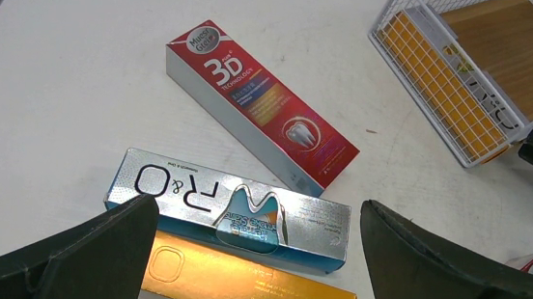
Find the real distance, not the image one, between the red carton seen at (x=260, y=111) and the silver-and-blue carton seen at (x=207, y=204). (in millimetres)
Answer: About 98 millimetres
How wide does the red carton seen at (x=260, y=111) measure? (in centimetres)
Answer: About 6.4 centimetres
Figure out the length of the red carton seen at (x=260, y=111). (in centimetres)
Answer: About 18.9 centimetres
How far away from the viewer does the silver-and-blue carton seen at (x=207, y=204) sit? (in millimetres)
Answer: About 285 millimetres
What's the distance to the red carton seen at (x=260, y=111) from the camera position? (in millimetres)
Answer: About 333 millimetres
